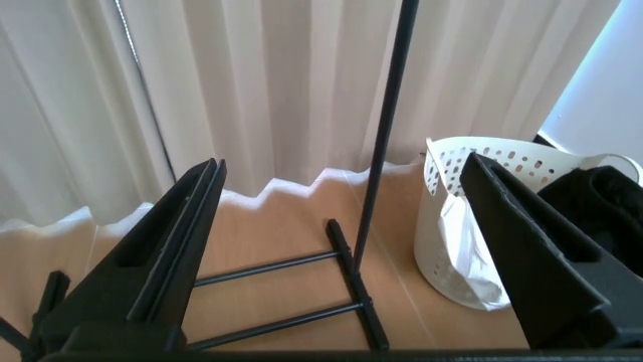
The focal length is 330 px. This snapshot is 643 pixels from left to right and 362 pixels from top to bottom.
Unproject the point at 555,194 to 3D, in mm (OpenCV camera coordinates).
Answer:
(532, 39, 745)

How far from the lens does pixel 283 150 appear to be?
1.090 metres

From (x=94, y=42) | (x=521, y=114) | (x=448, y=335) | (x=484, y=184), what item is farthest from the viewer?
(x=521, y=114)

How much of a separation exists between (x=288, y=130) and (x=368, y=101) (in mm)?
261

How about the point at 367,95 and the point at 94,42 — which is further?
the point at 367,95

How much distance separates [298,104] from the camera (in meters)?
0.972

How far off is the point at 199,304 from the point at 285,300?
0.220 meters

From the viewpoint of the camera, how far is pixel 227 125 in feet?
3.061

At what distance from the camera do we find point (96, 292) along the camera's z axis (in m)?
0.117

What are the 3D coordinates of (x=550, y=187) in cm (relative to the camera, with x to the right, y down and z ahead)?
(53.6, 2.4, 76.7)

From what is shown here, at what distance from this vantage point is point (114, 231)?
1.001m

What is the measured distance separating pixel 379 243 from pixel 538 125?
2.832 ft

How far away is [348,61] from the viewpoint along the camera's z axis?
3.166ft

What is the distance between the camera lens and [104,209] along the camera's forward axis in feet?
3.124

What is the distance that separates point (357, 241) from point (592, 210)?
1.572 ft

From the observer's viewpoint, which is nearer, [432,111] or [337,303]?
[337,303]

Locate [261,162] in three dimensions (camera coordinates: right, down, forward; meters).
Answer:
(-0.185, -0.050, 1.073)

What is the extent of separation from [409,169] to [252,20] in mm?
792

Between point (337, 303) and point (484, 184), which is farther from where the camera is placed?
point (337, 303)

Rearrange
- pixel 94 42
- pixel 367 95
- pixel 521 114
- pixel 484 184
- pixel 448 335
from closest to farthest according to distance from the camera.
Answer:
1. pixel 484 184
2. pixel 94 42
3. pixel 448 335
4. pixel 367 95
5. pixel 521 114

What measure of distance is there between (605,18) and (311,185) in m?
1.086

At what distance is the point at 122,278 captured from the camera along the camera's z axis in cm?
12.3

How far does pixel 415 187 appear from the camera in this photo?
1.224 metres
